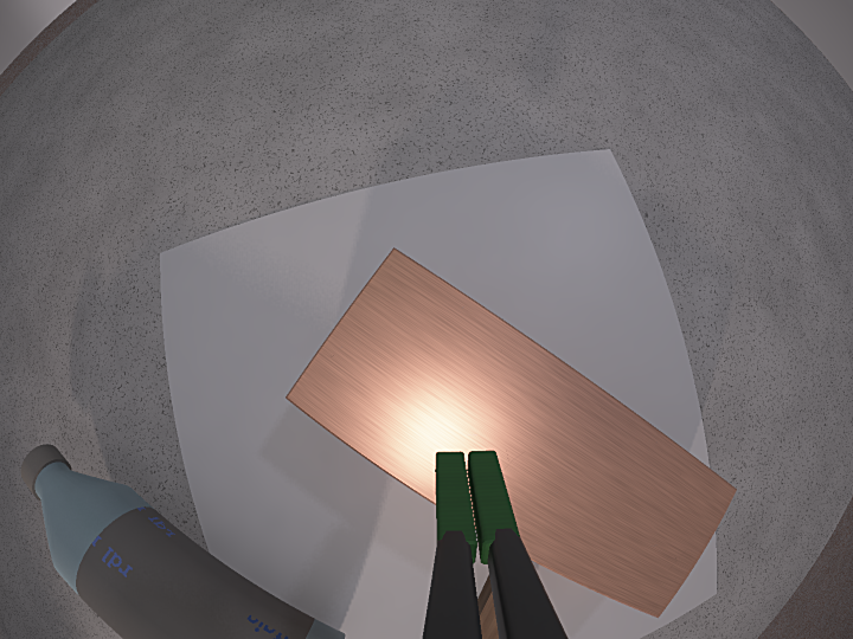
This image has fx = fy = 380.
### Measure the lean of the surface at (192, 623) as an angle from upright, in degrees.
48

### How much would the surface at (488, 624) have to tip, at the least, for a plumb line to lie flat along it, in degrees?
90

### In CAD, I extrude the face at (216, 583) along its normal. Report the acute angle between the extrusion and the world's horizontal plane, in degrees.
8

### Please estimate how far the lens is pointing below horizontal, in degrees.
79

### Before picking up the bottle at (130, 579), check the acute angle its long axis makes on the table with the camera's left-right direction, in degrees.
27

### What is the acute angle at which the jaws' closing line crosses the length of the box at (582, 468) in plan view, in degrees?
34

